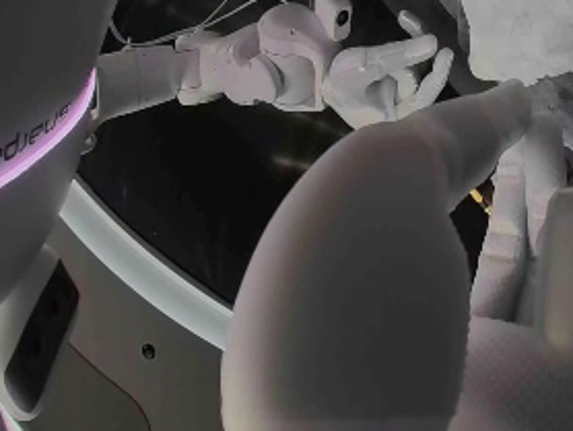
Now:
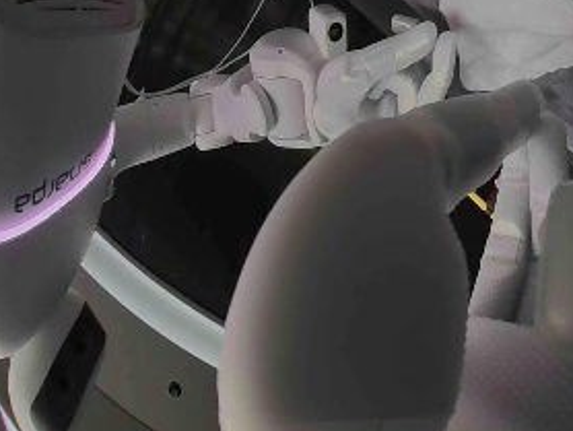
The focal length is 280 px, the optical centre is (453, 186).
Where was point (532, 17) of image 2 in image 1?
[566, 10]
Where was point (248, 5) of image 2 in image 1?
out of view
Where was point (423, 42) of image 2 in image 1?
moved
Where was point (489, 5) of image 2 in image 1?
out of view
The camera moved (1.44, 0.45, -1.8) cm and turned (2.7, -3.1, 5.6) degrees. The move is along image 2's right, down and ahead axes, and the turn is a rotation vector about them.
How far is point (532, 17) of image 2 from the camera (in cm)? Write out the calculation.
Match in image 1: (566, 10)
Lens distortion: too large to triangulate
Depth ~ 15.6 cm
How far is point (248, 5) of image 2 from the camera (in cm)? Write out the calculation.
Match in image 1: out of view, so can't triangulate
Depth ~ 89.7 cm
